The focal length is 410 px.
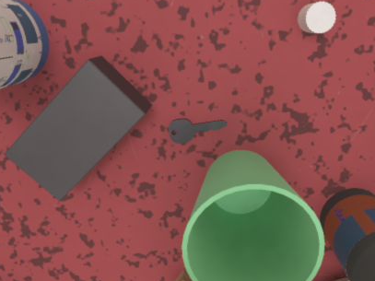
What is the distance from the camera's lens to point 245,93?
0.32m

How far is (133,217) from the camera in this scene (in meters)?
0.36

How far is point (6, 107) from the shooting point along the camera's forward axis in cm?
33.6

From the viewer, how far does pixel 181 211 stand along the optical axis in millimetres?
352

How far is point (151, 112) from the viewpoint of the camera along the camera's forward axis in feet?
1.08
